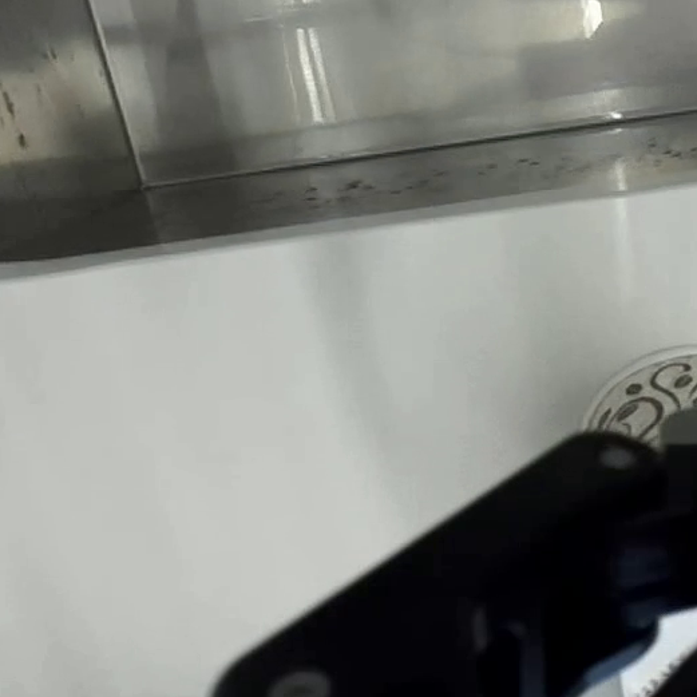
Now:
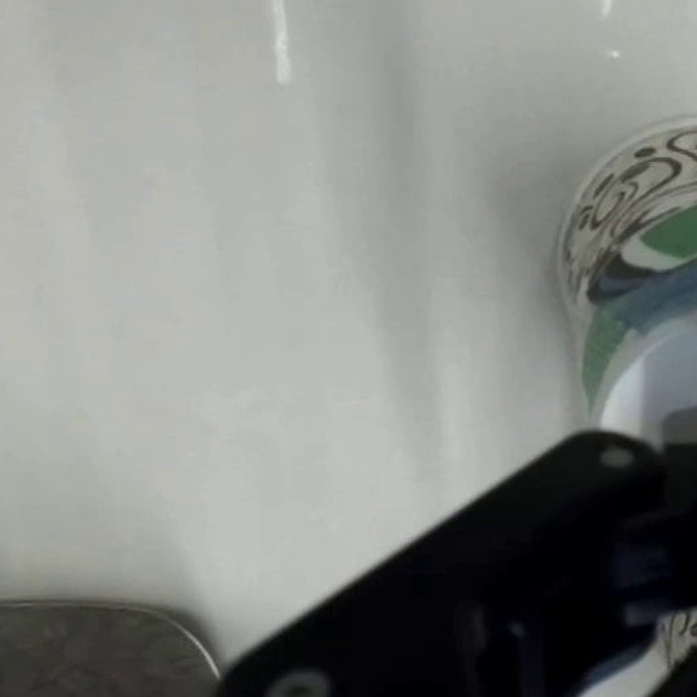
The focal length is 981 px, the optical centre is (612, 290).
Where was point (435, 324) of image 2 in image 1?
hidden
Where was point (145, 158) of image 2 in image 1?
[229, 436]
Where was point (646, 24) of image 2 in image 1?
[621, 284]
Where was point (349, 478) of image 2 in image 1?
hidden
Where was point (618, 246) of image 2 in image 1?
hidden
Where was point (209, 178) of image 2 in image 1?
[282, 445]
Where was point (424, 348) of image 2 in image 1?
hidden
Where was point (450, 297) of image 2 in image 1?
hidden
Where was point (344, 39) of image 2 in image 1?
[380, 326]
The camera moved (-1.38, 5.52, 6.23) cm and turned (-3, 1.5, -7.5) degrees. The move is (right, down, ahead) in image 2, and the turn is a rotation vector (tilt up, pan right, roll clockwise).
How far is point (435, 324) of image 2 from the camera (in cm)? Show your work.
In image 1: hidden, so can't triangulate
Depth ≈ 31.3 cm
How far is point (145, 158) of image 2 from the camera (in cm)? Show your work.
In image 1: (229, 436)
Lens distortion: small
Corrected for the turn = (229, 436) rotated by (3, -1.5, 7.5) degrees = (189, 332)
Parallax in y = 332 − 158 = 174 px
Pixels from centre = 332 − 290 = 42 px
Depth = (focal length × move down − pixels from centre × move ahead) / parallax = (981 × 5.52 − 42 × 6.23) / 174 = (5415.12 − 261.66) / 174 = 5153.46 / 174 = 29.6 cm
